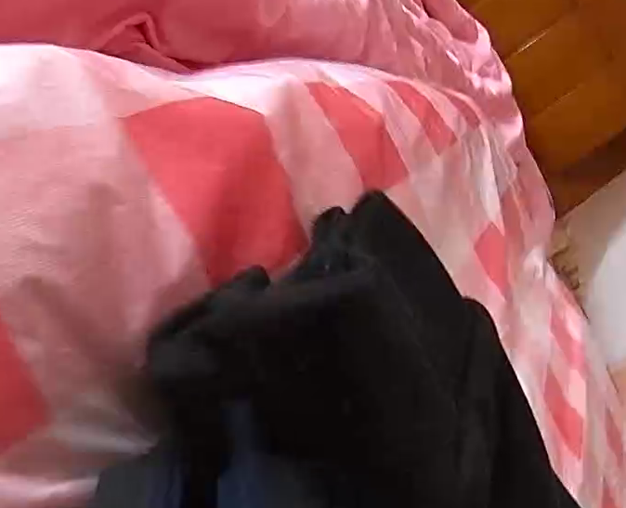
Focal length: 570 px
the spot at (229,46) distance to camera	37.2 centimetres
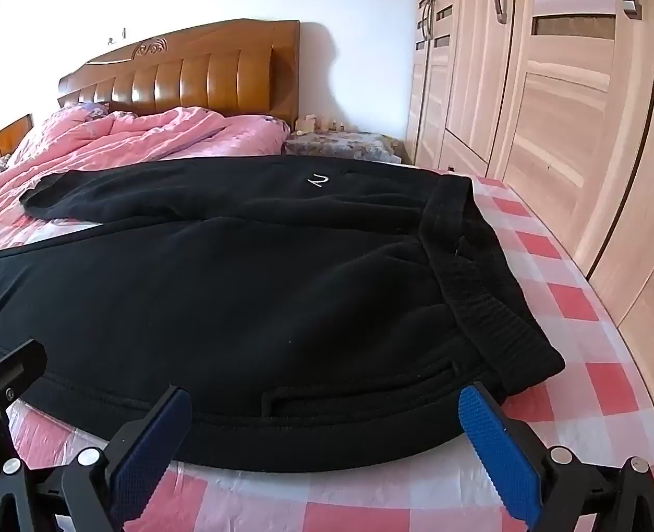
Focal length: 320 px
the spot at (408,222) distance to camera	33.5 centimetres
